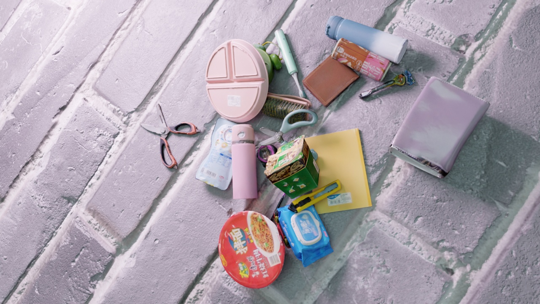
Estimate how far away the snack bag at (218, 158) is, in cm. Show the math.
Edge pixels: (234, 122), (210, 185)
True size parallel to the image plane ≈ 19.0 cm
Apparent size = √((234 − 210)² + (185 − 122)²) = 67 px
Focal length ≈ 390 px
Distance from the camera = focal length × true size ÷ apparent size = 390 × 19.0 ÷ 67 = 110.6 cm
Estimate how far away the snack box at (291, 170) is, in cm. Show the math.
Edge pixels: (266, 178), (314, 151)
True size parallel to the image plane ≈ 13.6 cm
Apparent size = √((314 − 266)² + (178 − 151)²) = 55 px
Distance from the camera = focal length × true size ÷ apparent size = 390 × 13.6 ÷ 55 = 96.4 cm
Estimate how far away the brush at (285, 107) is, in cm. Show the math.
Edge pixels: (263, 105), (308, 117)
True size parallel to the image plane ≈ 12.8 cm
Apparent size = √((308 − 263)² + (117 − 105)²) = 47 px
Distance from the camera = focal length × true size ÷ apparent size = 390 × 12.8 ÷ 47 = 106.2 cm
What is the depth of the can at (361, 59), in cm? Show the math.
Edge pixels: (334, 47), (387, 72)
True size parallel to the image plane ≈ 15.0 cm
Apparent size = √((387 − 334)² + (72 − 47)²) = 59 px
Distance from the camera = focal length × true size ÷ apparent size = 390 × 15.0 ÷ 59 = 99.2 cm
